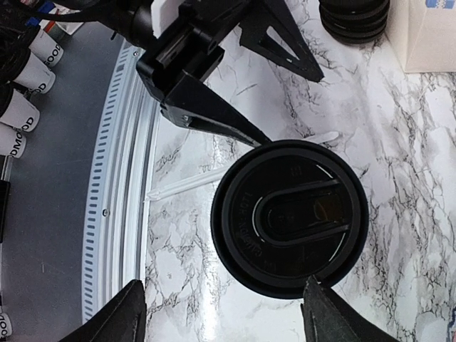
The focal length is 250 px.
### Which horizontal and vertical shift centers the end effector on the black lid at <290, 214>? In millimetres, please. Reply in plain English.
Translate 34 mm to the right and 13 mm up.

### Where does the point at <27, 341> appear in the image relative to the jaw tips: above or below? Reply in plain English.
In the image, the point at <27, 341> is below the jaw tips.

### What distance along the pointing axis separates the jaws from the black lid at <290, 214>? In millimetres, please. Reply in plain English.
Roughly 39 mm ahead of the tips.

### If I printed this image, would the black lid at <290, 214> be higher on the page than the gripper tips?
Yes.

